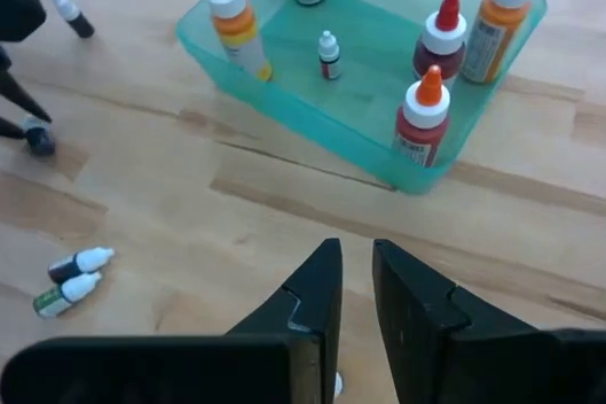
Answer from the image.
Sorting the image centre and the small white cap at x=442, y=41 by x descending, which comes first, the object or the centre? The object.
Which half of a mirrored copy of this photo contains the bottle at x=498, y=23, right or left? Left.
